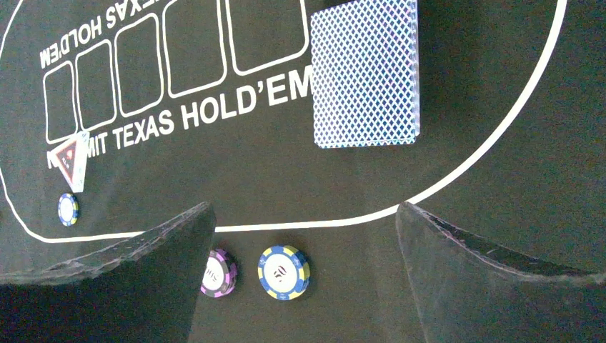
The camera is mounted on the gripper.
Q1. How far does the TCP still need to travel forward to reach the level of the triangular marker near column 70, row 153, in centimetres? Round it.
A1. Approximately 16 cm.

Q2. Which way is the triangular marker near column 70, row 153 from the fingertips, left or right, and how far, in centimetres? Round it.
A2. Left: 27 cm.

